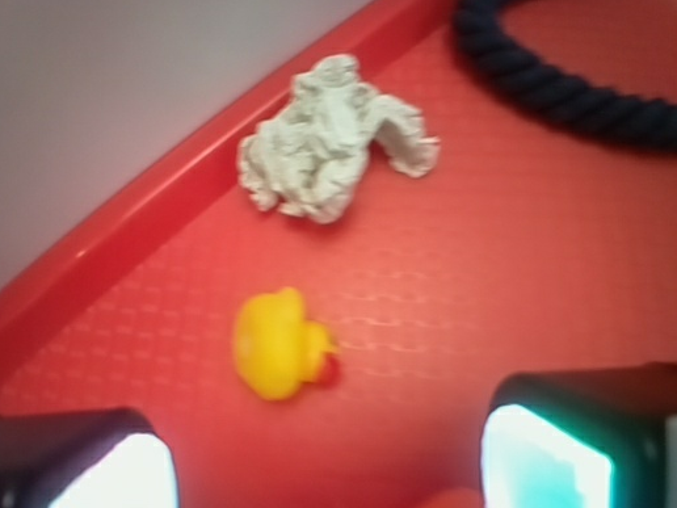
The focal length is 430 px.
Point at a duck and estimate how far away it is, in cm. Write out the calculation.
Position in the image: (277, 341)
Endpoints: (251, 298), (302, 384)
Size in pixels = √((302 − 251)² + (384 − 298)²) = 100 px
Actual size ≈ 3.0 cm
Depth = focal length × actual size / size in pixels = 430 × 3.0 / 100 = 12.9 cm
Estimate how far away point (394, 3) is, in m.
0.166
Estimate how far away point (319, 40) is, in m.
0.165
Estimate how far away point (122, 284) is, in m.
0.154
